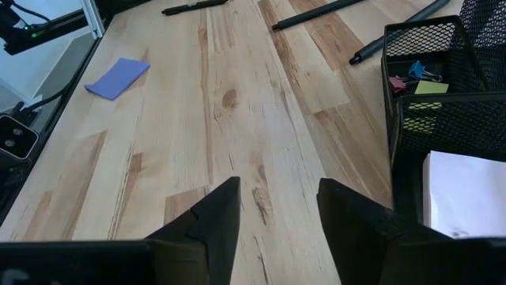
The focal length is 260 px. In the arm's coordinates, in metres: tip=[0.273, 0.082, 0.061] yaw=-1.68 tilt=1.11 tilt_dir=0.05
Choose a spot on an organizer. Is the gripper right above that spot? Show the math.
Organizer: pixel (466, 194)
Where the gripper would land: (310, 248)
Error right in the image: about 0.087 m
Error up in the image: about 0.011 m
Image right, in the arm's axes = (cos(yaw), sin(yaw)) = (cos(-1.68), sin(-1.68)) = (-0.109, -0.994)
Image up, in the arm's axes = (-sin(yaw), cos(yaw)) = (0.994, -0.109)
Move = error right * image right + error up * image up = 0.087 * (-0.109, -0.994) + 0.011 * (0.994, -0.109) = (0.001, -0.088) m
Goal = tip + move = (0.273, 0.082) + (0.001, -0.088) = (0.274, -0.006) m
Distance to move = sqrt(0.001^2 + (-0.088)^2) = 0.088 m
Lined up (within 0.02 m)? 0.088 >= 0.02, so no
